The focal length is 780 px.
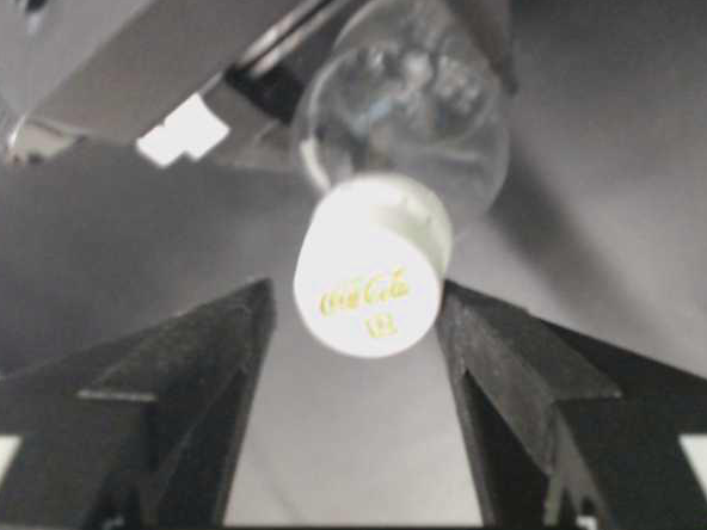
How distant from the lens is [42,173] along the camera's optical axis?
0.396m

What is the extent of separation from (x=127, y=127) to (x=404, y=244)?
2.59 inches

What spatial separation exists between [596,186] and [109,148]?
23.5cm

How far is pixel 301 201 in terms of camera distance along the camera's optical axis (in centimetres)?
38.3

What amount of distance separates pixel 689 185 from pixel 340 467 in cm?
24.8

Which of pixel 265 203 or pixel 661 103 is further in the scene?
pixel 265 203

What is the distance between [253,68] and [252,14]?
0.102 m

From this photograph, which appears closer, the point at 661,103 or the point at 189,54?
the point at 189,54

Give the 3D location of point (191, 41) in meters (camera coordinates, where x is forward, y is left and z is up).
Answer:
(0.157, 0.033, 0.045)

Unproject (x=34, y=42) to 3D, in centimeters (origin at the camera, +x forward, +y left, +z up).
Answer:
(15.2, 6.3, 4.4)

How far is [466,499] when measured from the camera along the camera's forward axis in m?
0.456

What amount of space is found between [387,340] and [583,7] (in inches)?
8.33

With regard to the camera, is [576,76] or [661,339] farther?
[661,339]

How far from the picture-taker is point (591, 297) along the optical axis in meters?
0.385

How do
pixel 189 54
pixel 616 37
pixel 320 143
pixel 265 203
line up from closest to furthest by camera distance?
pixel 189 54 < pixel 320 143 < pixel 616 37 < pixel 265 203

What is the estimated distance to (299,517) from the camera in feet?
1.591

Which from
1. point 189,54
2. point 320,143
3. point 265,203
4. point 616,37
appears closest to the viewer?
point 189,54

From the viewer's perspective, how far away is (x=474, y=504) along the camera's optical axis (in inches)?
17.98

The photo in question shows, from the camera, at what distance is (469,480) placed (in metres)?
0.449

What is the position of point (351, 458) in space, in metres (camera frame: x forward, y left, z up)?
(0.455, 0.001, -0.114)

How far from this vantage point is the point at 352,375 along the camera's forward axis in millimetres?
426

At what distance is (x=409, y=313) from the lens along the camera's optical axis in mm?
174
